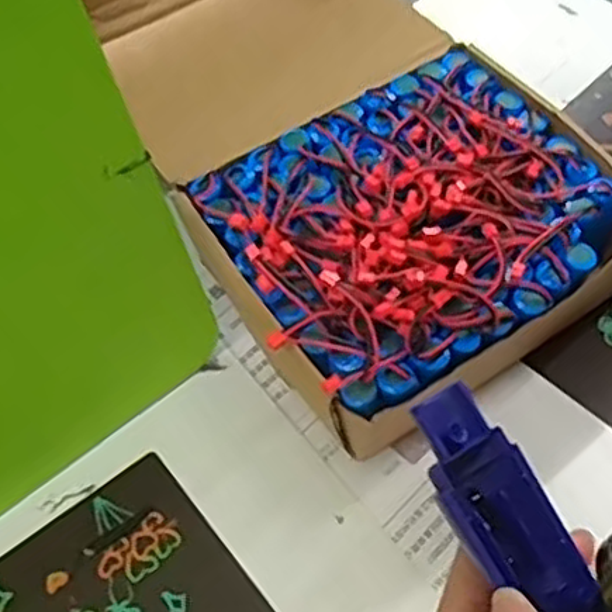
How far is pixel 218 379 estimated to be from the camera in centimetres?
39.7

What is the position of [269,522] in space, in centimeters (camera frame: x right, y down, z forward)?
(-1.5, 9.0, 36.0)

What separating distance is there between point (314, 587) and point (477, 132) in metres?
0.209

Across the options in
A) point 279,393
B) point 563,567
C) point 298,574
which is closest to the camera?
point 563,567

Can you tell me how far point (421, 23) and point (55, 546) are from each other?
0.989 ft

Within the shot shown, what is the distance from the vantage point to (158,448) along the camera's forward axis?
14.97 inches

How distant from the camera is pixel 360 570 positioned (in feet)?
1.137

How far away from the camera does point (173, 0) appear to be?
0.491m

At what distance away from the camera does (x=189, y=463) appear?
377 mm

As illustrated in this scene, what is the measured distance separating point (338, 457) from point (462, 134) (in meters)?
0.154

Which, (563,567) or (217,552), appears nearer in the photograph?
(563,567)

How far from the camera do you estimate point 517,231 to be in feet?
1.160

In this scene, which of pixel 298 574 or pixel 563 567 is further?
pixel 298 574

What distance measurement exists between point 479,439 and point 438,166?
0.434ft

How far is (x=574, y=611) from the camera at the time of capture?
28.9cm

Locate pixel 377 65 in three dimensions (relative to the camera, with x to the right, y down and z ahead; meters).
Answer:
(0.036, -0.118, 0.431)

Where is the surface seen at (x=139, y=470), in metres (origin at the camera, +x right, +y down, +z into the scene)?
(-0.070, 0.071, 0.377)

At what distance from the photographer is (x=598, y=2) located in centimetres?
51.1

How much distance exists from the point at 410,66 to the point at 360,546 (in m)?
0.230

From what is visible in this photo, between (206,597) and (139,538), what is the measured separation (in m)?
0.038

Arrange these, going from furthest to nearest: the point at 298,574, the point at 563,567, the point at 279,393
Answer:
the point at 279,393, the point at 298,574, the point at 563,567

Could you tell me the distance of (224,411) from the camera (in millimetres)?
389

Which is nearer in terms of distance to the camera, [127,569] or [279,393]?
[127,569]
